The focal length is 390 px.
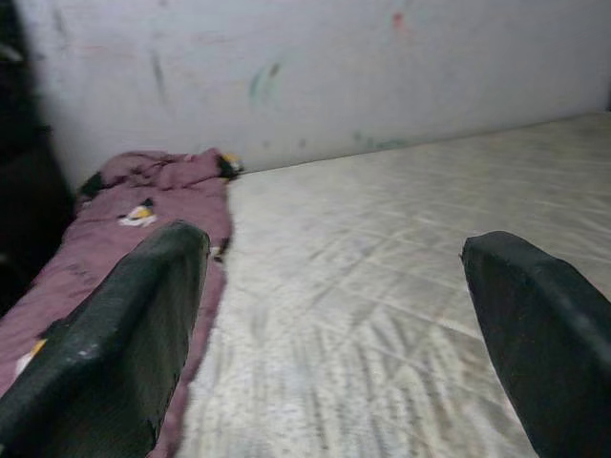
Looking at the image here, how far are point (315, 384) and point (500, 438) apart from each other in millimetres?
228

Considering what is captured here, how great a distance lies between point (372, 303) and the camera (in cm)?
65.2

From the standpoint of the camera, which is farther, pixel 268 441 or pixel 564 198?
pixel 564 198

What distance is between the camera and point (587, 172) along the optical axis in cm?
94.4

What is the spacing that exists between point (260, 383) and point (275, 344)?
70 mm

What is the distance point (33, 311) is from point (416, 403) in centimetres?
71.7

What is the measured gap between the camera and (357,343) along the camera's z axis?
1.906 ft

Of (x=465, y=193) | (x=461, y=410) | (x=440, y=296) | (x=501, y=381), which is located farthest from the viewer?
(x=465, y=193)

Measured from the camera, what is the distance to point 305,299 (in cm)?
68.7

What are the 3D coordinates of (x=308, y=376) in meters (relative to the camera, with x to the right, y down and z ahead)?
(0.003, 0.214, 0.543)

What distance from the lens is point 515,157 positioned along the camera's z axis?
107.5cm

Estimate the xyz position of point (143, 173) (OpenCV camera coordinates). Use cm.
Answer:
(-49.1, -15.4, 116.3)

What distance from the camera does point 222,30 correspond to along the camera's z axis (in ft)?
3.582

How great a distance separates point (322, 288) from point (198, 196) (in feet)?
1.707

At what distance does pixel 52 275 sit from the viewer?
2.740ft

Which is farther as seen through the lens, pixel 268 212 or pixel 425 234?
pixel 268 212

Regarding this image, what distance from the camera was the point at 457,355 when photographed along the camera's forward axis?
53.7cm

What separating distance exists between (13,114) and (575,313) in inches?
47.13

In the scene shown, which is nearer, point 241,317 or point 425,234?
point 241,317

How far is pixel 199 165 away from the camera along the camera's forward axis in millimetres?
1152

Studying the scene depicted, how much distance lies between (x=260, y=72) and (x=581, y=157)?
91.7cm

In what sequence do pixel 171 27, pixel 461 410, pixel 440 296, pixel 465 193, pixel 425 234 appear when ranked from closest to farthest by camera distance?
pixel 461 410 < pixel 440 296 < pixel 425 234 < pixel 465 193 < pixel 171 27

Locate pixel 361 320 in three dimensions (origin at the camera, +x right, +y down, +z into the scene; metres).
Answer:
(0.088, 0.154, 0.623)
